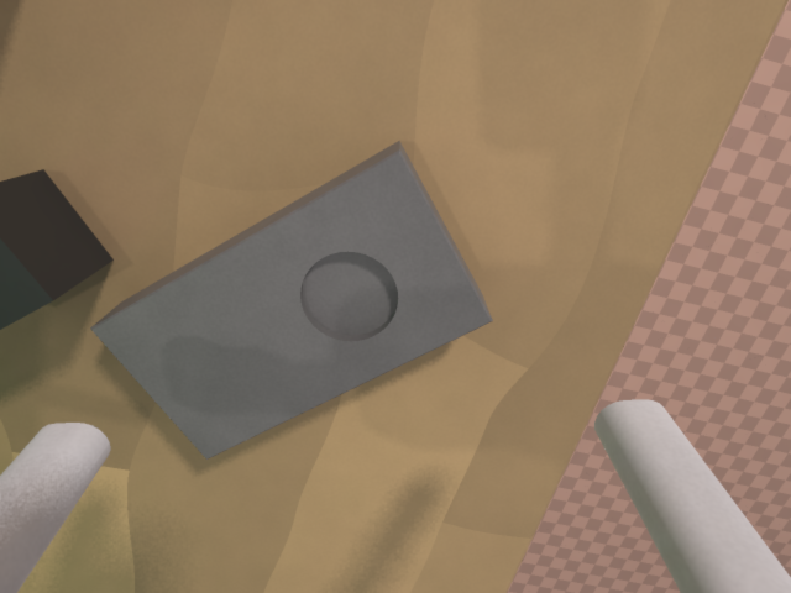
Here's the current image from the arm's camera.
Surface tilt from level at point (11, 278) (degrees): 0
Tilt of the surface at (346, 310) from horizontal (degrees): 0
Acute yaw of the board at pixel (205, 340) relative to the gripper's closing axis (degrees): 27
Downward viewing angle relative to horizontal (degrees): 67
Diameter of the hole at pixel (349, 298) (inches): 1.0
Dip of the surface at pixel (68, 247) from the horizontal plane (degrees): 90
